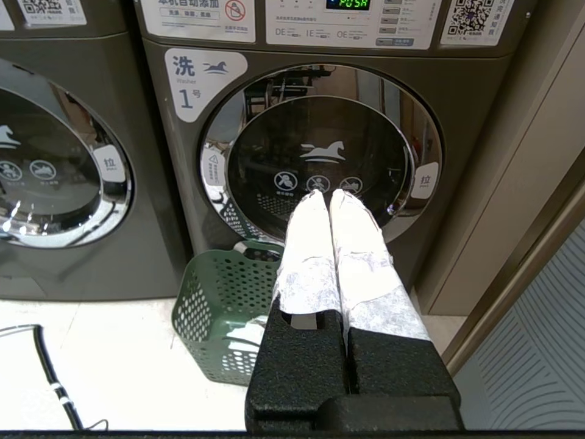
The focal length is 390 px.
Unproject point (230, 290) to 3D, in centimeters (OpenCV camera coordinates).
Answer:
(-18.5, 21.1, 117.9)

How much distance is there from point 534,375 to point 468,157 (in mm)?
479

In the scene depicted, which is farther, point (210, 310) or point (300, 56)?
point (210, 310)

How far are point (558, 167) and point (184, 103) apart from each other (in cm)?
78.8

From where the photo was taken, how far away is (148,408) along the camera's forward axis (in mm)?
1074

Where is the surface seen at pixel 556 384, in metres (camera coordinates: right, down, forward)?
(0.346, 0.216, 0.510)

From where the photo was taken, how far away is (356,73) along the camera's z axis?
704mm

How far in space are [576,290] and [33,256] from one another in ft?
4.083

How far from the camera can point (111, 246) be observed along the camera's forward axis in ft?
3.574

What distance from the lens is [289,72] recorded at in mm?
704

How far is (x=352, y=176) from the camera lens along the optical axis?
2.897ft

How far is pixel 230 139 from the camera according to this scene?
819 millimetres

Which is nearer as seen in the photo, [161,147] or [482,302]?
[482,302]

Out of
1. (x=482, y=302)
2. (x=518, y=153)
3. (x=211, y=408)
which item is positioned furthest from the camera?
(x=211, y=408)

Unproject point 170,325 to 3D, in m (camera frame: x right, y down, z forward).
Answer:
(-0.384, 0.335, 1.244)

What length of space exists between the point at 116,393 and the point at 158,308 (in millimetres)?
278

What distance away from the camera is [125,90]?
776mm

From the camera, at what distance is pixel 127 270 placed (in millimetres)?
1171

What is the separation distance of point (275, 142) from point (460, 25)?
1.292ft

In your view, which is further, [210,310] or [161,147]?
[210,310]

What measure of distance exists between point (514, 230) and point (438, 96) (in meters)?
0.454

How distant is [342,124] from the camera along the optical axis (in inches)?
30.90

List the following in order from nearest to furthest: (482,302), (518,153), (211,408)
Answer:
1. (482,302)
2. (518,153)
3. (211,408)
